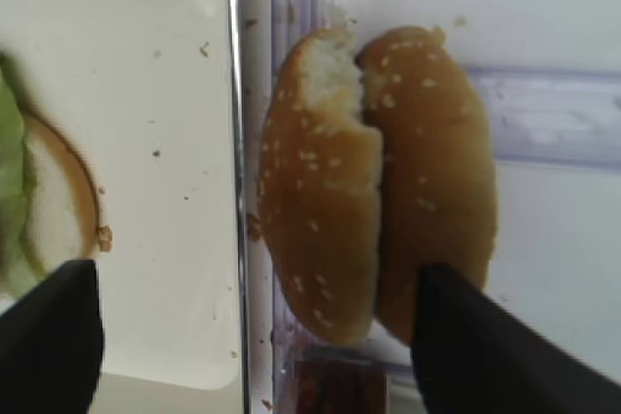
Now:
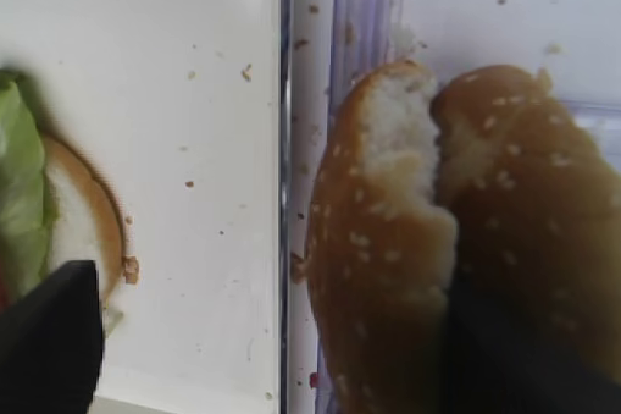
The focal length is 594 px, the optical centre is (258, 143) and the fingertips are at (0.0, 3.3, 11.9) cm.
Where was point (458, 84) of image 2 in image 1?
[373, 38]
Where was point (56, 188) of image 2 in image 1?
[35, 158]
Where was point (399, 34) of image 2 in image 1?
[333, 12]
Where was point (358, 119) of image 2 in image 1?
[297, 68]
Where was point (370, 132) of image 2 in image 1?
[308, 77]
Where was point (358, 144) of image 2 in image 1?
[299, 86]
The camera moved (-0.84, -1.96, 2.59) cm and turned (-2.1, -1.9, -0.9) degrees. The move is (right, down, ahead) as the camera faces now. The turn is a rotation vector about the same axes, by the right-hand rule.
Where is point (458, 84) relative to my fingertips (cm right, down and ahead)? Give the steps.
In image 1: (373, 38)
Lens distortion: small
Corrected for the turn = (373, 38) rotated by (2.1, 1.9, 0.9) degrees = (396, 17)
Parallax in y = 17 - 84 = -67 px
Pixels from centre = 17 - 143 = -126 px
Depth = (focal length * move down - pixels from centre * move ahead) / parallax = (594 * (-1.96) - (-126) * 2.59) / (-67) = (-1164.24 - (-326.34)) / (-67) = -837.9 / (-67) = 12.5 cm
Right of the camera = (x - centre x) * depth / focal length = (458 - 258) * 12.5 / 594 = 4.2 cm
Down from the camera = (y - centre y) * depth / focal length = (84 - 143) * 12.5 / 594 = -1.2 cm
From the fingertips = (right, down, depth) - fingertips = (4.2, -1.2, 12.5) - (0.0, 3.3, 11.9) = (4.2, -4.5, 0.6) cm
Between the fingers? no
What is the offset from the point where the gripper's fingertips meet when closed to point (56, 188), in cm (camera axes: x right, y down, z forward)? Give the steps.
In image 1: (35, 158)
Lens distortion: small
Corrected for the turn = (35, 158) rotated by (2.1, 1.9, 0.9) degrees = (57, 133)
Parallax in y = 133 - 188 = -55 px
Pixels from centre = 133 - 143 = -10 px
Depth = (focal length * move down - pixels from centre * move ahead) / parallax = (594 * (-1.96) - (-10) * 2.59) / (-55) = (-1164.24 - (-25.9)) / (-55) = -1138.34 / (-55) = 20.7 cm
Right of the camera = (x - centre x) * depth / focal length = (56 - 258) * 20.7 / 594 = -7.0 cm
Down from the camera = (y - centre y) * depth / focal length = (188 - 143) * 20.7 / 594 = 1.6 cm
From the fingertips = (right, down, depth) - fingertips = (-7.0, 1.6, 20.7) - (0.0, 3.3, 11.9) = (-7.0, -1.7, 8.8) cm
Between the fingers? no
